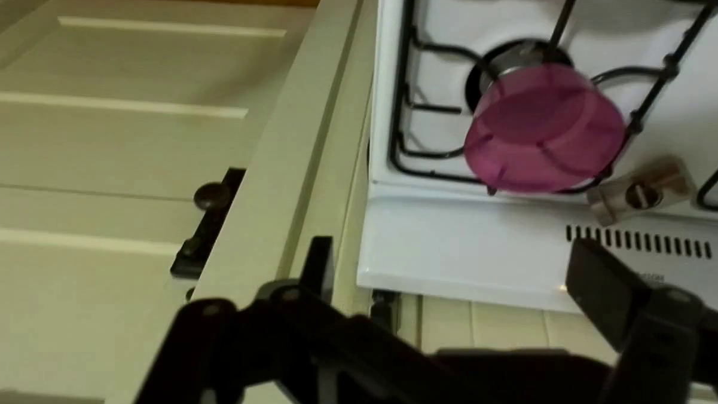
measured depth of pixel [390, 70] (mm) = 421
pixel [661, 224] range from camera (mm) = 518
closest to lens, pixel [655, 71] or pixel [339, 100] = pixel [655, 71]
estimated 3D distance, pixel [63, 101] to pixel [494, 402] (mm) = 1146
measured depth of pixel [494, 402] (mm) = 72
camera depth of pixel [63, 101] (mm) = 969
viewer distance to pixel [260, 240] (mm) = 581
